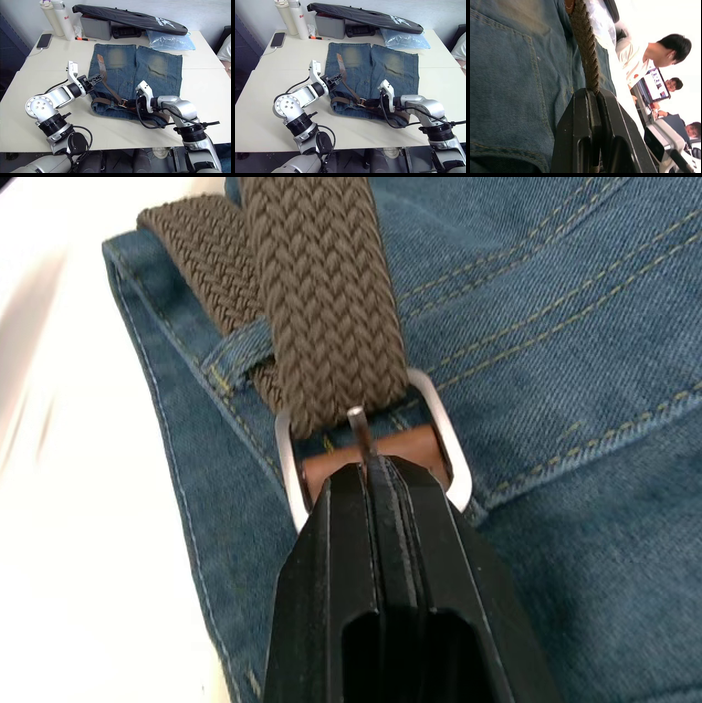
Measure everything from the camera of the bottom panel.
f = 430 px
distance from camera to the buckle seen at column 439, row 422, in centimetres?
Its depth is about 9.5 cm.

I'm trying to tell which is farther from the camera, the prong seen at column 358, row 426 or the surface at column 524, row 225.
Probably the surface at column 524, row 225.

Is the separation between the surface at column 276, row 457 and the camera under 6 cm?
nope

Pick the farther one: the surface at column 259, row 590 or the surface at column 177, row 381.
The surface at column 177, row 381 sits farther back.

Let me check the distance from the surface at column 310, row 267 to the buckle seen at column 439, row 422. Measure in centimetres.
It comes to 4.3 cm.

